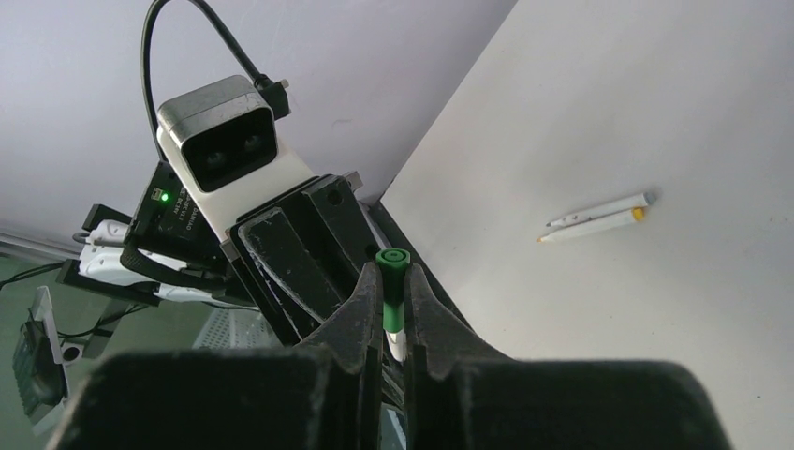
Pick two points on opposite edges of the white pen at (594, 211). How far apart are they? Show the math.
Real span ≈ 10.8 cm
Endpoints: (546, 224), (654, 197)
Span in pixels = √((654 − 546)² + (224 − 197)²) = 111 px
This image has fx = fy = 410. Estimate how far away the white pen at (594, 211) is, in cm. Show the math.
Depth = focal length × real span / span in pixels = 410 × 10.8 / 111 = 39.9 cm
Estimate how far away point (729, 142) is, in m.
0.35
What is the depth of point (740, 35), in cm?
37.2
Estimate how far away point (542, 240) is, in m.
0.46
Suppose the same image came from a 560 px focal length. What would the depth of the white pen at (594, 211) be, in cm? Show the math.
Depth = focal length × real span / span in pixels = 560 × 10.8 / 111 = 54.5 cm
